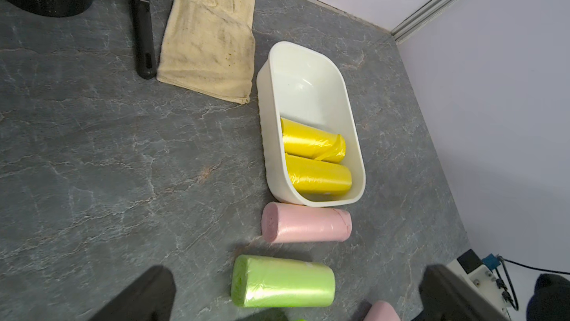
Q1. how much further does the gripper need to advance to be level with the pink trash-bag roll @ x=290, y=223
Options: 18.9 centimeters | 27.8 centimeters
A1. 18.9 centimeters

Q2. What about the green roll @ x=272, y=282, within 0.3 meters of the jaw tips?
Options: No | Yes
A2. Yes

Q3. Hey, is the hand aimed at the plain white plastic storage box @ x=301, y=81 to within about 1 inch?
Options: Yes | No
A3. No

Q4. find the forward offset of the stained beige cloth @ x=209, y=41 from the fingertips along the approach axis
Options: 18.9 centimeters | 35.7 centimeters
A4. 35.7 centimeters

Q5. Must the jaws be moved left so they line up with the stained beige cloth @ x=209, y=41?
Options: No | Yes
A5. Yes

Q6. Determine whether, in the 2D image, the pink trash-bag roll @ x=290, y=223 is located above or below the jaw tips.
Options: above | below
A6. above

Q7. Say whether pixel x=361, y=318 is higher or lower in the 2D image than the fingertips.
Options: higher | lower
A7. lower

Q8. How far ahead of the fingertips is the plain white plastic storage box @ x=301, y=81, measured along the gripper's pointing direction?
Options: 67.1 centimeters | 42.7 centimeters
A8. 42.7 centimeters

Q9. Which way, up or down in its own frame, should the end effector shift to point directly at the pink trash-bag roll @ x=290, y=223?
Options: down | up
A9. down

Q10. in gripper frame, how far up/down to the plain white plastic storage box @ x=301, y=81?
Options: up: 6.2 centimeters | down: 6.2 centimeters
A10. down: 6.2 centimeters

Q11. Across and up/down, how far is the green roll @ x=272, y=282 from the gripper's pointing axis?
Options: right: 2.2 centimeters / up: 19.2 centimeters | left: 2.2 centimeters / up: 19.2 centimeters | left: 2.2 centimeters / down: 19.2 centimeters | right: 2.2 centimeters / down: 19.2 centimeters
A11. left: 2.2 centimeters / down: 19.2 centimeters

